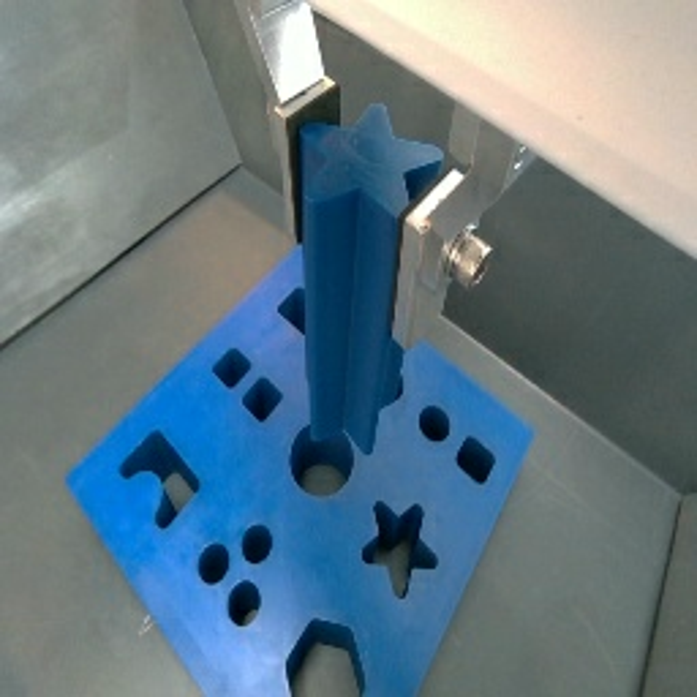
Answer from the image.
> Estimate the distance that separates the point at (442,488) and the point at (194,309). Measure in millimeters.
I get 267 mm.
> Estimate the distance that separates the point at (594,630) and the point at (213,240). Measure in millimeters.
I get 425 mm.
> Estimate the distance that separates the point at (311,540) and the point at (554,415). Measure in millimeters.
I get 234 mm.
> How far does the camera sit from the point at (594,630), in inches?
About 11.3 in from the camera.
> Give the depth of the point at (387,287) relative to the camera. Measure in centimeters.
The camera is 12.0 cm from the point at (387,287).
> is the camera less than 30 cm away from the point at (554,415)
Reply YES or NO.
NO
